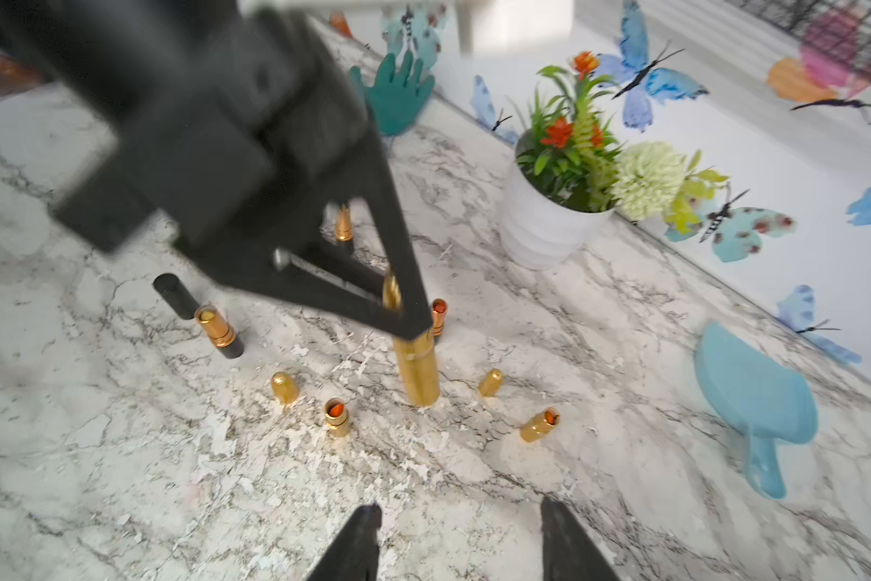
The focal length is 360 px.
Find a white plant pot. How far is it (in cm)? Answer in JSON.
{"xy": [543, 232], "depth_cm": 38.7}
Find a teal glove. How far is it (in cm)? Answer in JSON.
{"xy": [396, 97], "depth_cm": 55.2}
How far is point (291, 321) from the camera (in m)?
0.366
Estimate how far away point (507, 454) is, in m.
0.349
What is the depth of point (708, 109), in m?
0.435
